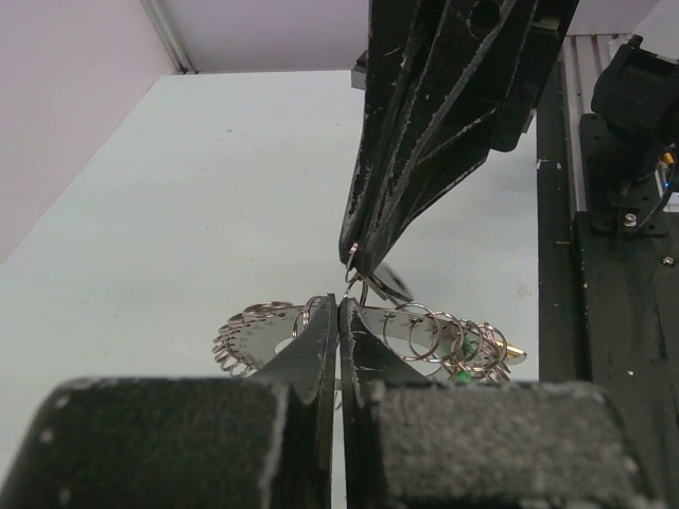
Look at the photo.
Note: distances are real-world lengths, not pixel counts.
Q: Distance between pixel (342, 293) and pixel (55, 95) please
Tell me briefly.
A: Approximately 57cm.
Q: Which of pixel (57, 144) or pixel (493, 233) is the shorter distance from the camera? Tell me briefly.
A: Pretty sure it's pixel (493, 233).
Q: Compute the depth of pixel (342, 293) in camera coordinates. Tell me briefly.
A: Its depth is about 45cm.
Q: How far back from the lens is pixel (55, 95)? Tell me briefly.
A: It's about 64cm away.
Q: From the camera, how far is pixel (179, 438)? Tell me briefly.
A: 3cm from the camera.
Q: What's the distance between pixel (57, 144) and pixel (493, 233)? Tell me briefly.
A: Approximately 67cm.
